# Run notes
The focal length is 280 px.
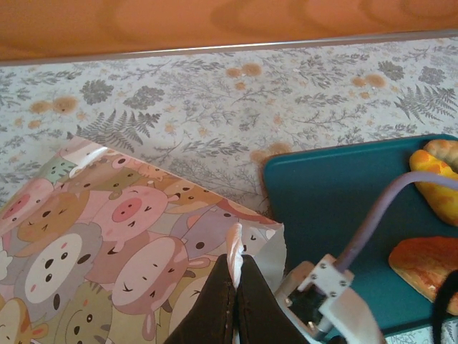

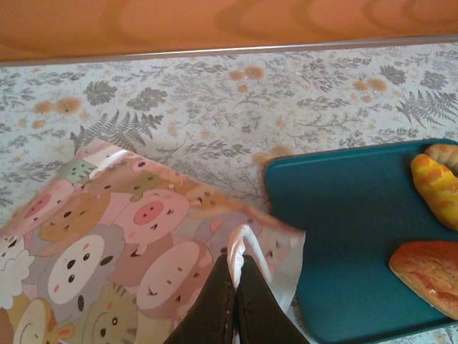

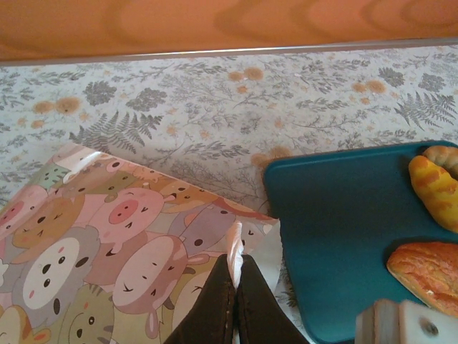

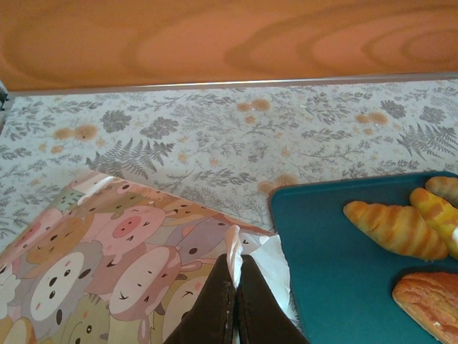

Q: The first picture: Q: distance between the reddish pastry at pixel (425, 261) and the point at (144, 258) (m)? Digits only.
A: 0.351
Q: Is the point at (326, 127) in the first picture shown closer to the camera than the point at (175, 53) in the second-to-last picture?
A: yes
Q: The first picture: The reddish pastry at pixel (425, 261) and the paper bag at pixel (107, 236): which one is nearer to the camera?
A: paper bag
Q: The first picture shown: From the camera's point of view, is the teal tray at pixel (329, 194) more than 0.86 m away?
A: no
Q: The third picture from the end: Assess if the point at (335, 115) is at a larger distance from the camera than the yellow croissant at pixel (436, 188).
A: yes
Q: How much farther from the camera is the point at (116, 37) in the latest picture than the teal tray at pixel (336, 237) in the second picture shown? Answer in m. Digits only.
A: 0.145
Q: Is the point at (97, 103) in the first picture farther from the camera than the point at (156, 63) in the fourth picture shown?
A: no
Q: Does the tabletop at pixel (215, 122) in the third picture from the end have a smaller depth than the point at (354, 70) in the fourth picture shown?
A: yes
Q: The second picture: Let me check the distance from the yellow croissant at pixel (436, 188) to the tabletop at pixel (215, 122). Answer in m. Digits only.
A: 0.364
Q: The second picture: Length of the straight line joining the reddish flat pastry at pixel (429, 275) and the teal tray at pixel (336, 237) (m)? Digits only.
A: 0.119
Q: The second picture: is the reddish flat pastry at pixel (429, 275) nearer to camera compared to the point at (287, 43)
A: yes
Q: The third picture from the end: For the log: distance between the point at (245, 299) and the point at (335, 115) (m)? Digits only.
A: 0.522
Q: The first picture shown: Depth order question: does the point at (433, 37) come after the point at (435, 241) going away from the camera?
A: yes
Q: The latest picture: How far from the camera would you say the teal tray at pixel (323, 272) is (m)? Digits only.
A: 0.401
